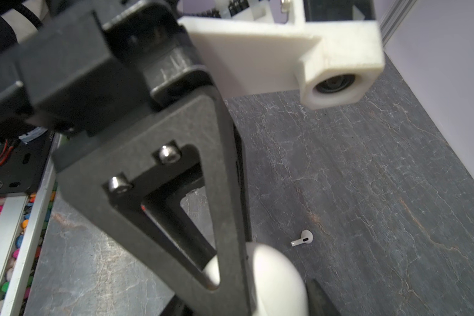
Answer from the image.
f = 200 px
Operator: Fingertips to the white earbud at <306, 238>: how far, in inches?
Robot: ~7.8 inches
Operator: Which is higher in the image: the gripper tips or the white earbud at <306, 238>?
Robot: the white earbud at <306, 238>
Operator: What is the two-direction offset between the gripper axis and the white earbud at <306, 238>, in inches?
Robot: 3.2 inches to the right / 4.2 inches down
